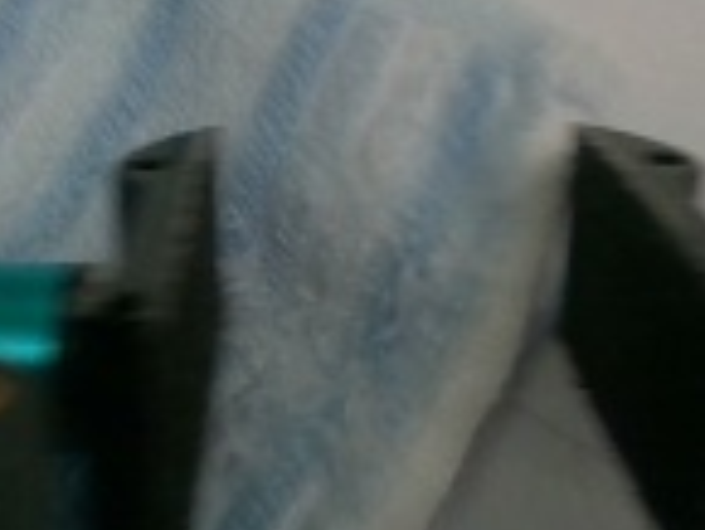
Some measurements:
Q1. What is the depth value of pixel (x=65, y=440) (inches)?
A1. 2.9 inches

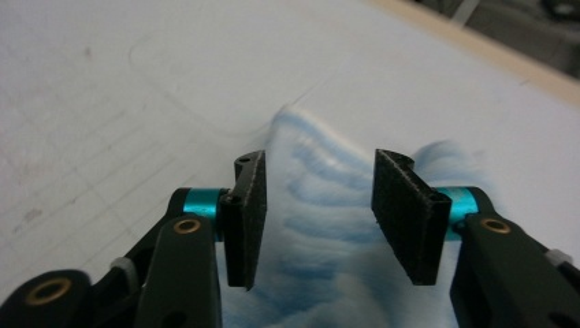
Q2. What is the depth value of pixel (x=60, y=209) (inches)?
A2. 7.0 inches

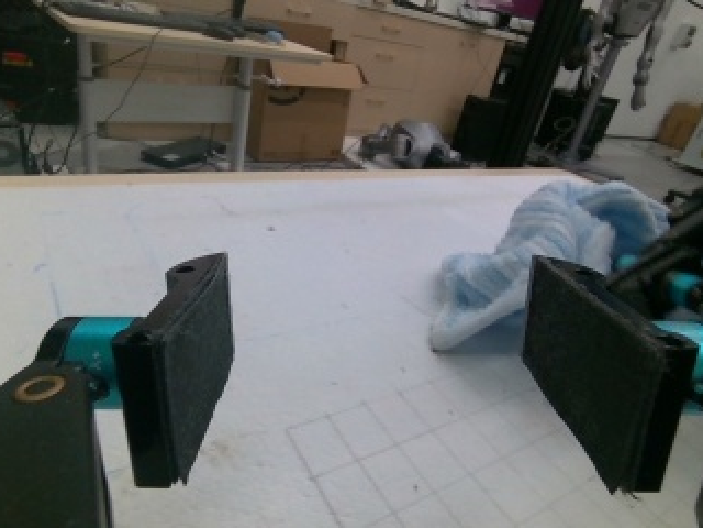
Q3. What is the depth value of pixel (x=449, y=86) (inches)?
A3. 124.7 inches

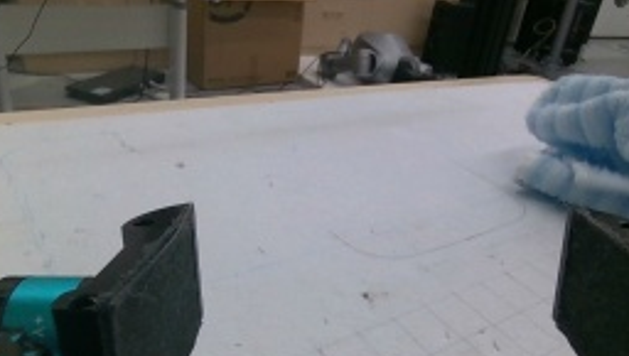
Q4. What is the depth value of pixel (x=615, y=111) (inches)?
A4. 13.0 inches

